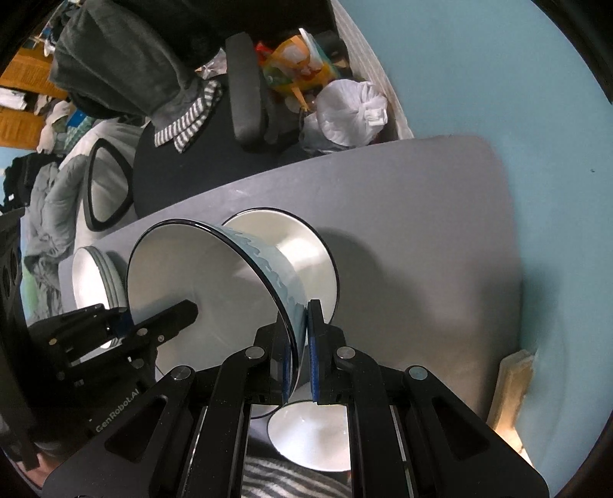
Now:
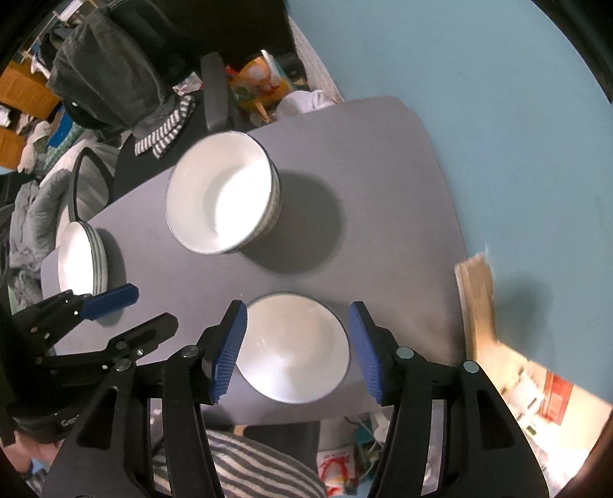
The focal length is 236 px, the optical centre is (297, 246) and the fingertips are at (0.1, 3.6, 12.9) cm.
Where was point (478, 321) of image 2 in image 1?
[504, 412]
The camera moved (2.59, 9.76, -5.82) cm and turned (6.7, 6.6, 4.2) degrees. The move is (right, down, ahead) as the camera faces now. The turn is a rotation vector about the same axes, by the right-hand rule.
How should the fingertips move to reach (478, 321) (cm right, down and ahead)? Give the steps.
Same point in image 1: (504, 412)
Lens distortion: too large to triangulate
Depth ≈ 18.8 cm
Right of the camera ≈ 19.3 cm
Down from the camera ≈ 7.9 cm
From the fingertips = (right, down, depth) − fingertips = (19.3, 7.9, 18.8) − (0.1, 3.6, 12.9) = (19.2, 4.3, 5.9) cm
Is that point where the fingertips would close? no
